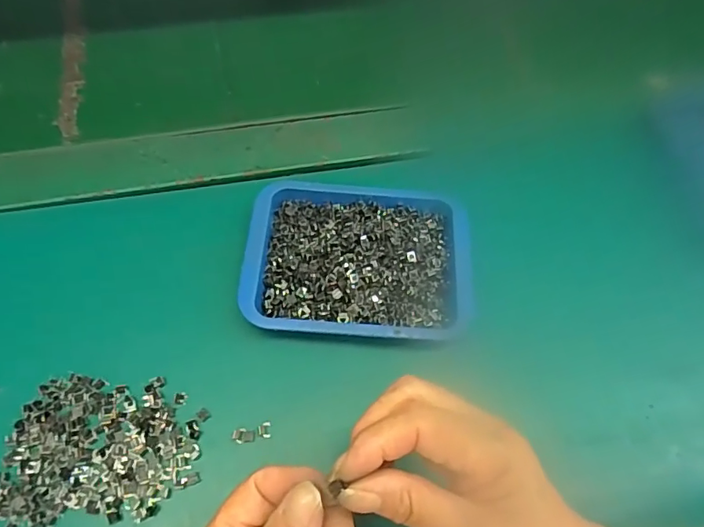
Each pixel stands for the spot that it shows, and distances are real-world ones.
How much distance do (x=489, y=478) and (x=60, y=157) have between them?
0.39 m

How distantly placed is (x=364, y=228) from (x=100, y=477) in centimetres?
22.8

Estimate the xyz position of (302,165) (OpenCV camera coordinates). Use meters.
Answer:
(-0.040, -0.081, 0.413)

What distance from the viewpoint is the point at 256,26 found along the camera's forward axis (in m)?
0.49

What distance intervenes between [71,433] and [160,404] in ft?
0.17

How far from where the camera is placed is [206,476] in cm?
30.6

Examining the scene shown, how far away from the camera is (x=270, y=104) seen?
1.475ft

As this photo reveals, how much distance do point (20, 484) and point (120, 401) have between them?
6.7cm

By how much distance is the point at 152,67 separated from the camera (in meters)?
0.46

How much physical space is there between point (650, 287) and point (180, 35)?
47.5 centimetres

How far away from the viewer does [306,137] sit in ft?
1.40

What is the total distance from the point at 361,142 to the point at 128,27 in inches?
10.47

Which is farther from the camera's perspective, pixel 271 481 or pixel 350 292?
pixel 350 292

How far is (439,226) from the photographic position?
0.38 m

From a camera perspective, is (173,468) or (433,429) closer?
(433,429)

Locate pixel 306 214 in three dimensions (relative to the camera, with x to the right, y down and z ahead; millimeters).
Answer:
(-34, -37, 379)

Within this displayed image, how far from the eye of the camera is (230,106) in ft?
1.48

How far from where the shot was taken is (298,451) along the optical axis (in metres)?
0.32

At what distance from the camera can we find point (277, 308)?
344mm

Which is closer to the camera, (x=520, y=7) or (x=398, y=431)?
(x=398, y=431)

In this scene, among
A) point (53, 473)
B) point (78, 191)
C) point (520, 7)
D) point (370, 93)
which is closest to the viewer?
point (53, 473)

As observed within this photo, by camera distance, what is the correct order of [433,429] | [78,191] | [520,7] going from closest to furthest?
[433,429] < [78,191] < [520,7]

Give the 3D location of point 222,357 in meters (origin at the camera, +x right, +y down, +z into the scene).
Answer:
(-0.090, 0.066, 0.353)
